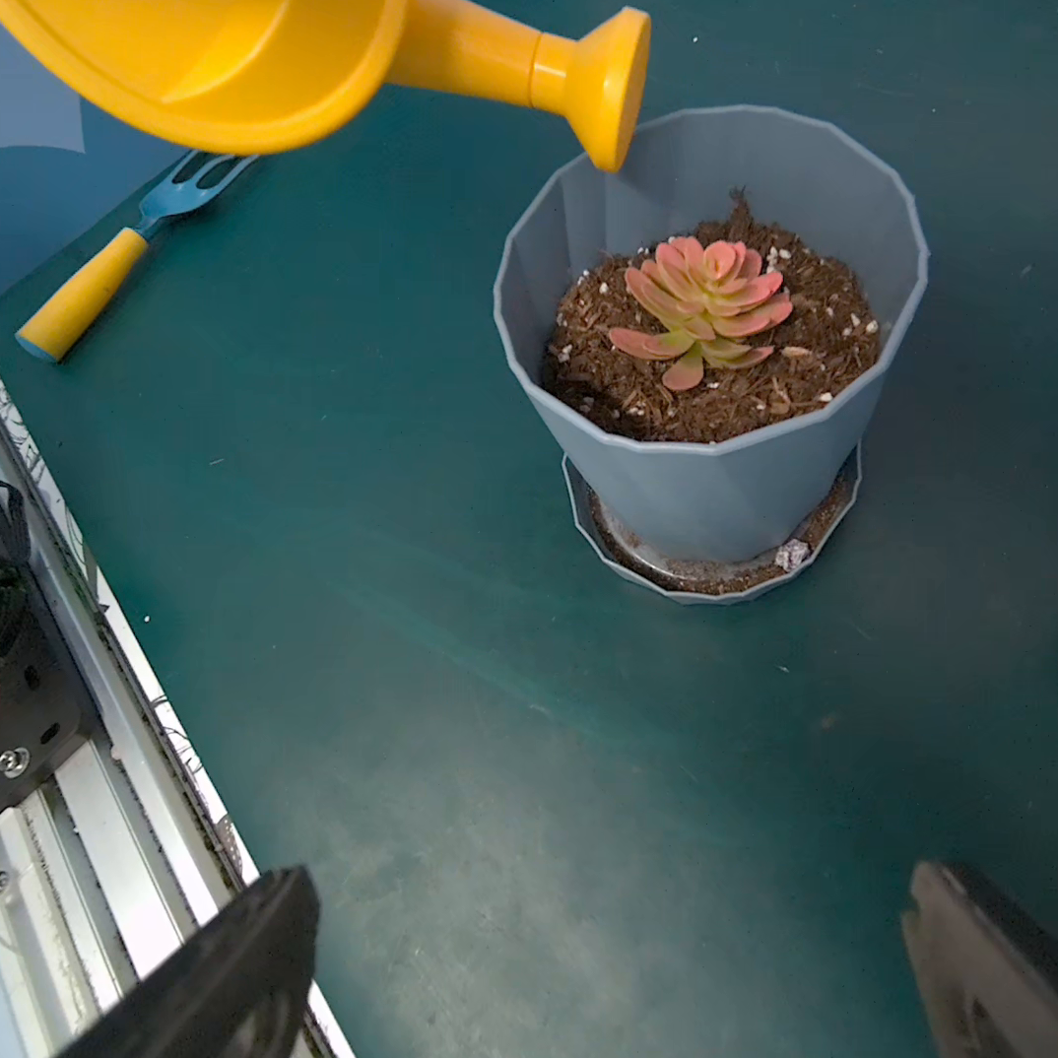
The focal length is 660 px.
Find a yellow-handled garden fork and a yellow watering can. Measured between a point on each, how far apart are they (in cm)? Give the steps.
Yellow-handled garden fork: at (106, 267), depth ≈ 46.5 cm
Yellow watering can: at (229, 63), depth ≈ 15.8 cm
Gap across the image ≈ 26.8 cm
Depth gap = 46.5 − 15.8 = 30.7 cm
Distance = √(gap across the image² + depth gap²) = √(26.8² + 30.7²) = 40.8 cm
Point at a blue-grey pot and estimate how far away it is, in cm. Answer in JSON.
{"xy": [708, 472], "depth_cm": 20.2}
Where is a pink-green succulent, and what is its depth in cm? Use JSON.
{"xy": [703, 299], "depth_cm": 24.4}
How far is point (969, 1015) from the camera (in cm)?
8.1
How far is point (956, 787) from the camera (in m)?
0.258
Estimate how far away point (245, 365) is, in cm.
42.1
